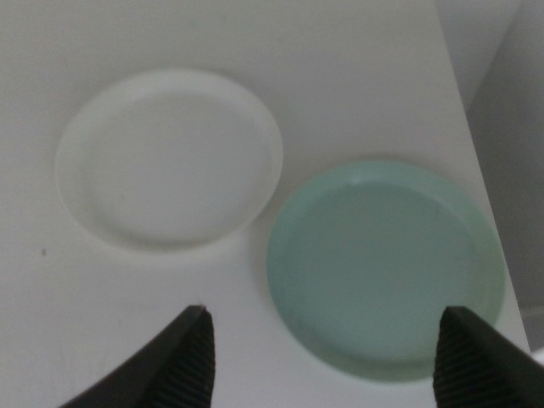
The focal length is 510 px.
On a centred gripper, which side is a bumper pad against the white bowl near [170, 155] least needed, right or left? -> right
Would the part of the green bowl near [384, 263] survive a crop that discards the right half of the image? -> no
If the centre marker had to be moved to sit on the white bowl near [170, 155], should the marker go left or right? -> left
